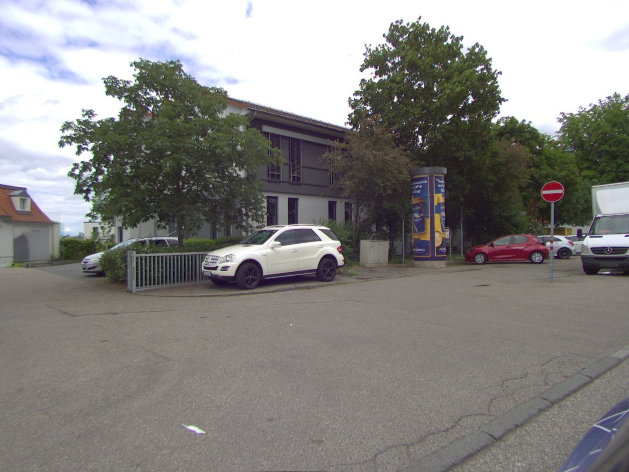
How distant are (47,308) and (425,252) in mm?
13650

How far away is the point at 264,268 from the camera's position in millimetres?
11034

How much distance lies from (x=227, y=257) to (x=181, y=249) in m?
2.91

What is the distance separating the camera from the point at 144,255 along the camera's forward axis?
11334 millimetres

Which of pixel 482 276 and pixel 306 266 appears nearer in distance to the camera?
pixel 306 266

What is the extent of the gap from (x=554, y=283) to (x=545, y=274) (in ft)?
8.91

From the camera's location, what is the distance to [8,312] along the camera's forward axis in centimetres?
813

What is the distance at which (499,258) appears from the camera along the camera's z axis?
20649mm

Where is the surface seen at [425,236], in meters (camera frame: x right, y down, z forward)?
(4.68, 0.02, 16.92)

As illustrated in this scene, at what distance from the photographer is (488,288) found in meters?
10.7

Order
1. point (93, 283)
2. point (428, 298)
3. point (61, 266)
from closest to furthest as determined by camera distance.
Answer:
point (428, 298) < point (93, 283) < point (61, 266)

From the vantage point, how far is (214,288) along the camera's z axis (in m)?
10.7

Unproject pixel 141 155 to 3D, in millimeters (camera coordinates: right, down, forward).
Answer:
(-5442, -2428, 11945)

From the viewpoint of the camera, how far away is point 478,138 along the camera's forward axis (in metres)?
21.0

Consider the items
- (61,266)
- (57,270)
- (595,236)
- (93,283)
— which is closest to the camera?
(93,283)

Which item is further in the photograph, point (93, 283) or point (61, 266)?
point (61, 266)

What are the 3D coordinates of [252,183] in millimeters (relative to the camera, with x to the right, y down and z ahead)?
(-2587, -2103, 16177)

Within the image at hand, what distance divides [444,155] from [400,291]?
12.2m

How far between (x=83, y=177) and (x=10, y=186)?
33829 millimetres

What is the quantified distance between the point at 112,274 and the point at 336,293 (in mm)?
7790

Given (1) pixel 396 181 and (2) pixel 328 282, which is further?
(1) pixel 396 181

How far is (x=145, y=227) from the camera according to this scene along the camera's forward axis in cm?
2482

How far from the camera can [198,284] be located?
39.2 ft
